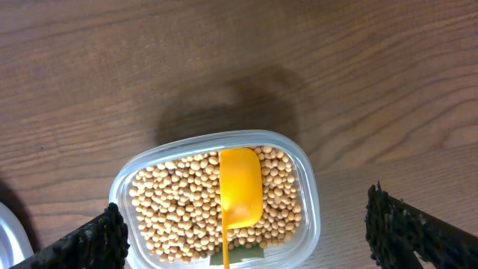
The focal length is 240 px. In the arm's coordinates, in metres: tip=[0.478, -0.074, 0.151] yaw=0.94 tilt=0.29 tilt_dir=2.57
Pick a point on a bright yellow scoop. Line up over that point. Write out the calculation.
Bright yellow scoop: at (240, 178)
Spot straight below the gripper: (239, 160)
Gap right in the picture ~ 0.000 m
Gap up in the picture ~ -0.014 m
Picture right, in the arm's axes = (cos(yaw), sin(yaw)) = (cos(0.94), sin(0.94)) = (0.590, 0.808)
Picture up, in the arm's axes = (-sin(yaw), cos(yaw)) = (-0.808, 0.590)
Move = gap right * picture right + gap up * picture up = 0.000 * (0.590, 0.808) + (-0.014) * (-0.808, 0.590) = (0.011, -0.008) m
New position = tip + move = (0.478, -0.074) + (0.011, -0.008) = (0.489, -0.082) m
Distance to move = sqrt(0.011**2 + (-0.008)**2) = 0.014 m
Lined up to begin with (within 0.02 m)? 0.014 < 0.02, so yes
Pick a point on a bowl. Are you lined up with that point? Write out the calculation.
Bowl: at (284, 256)
Spot straight below the gripper: (239, 160)
Gap right in the picture ~ 0.038 m
Gap up in the picture ~ -0.081 m
Picture right, in the arm's axes = (cos(yaw), sin(yaw)) = (cos(0.94), sin(0.94)) = (0.590, 0.808)
Picture up, in the arm's axes = (-sin(yaw), cos(yaw)) = (-0.808, 0.590)
Move = gap right * picture right + gap up * picture up = 0.038 * (0.590, 0.808) + (-0.081) * (-0.808, 0.590) = (0.088, -0.017) m
New position = tip + move = (0.478, -0.074) + (0.088, -0.017) = (0.566, -0.091) m
Distance to move = sqrt(0.088**2 + (-0.017)**2) = 0.090 m
Lined up (within 0.02 m)? 0.090 >= 0.02, so no
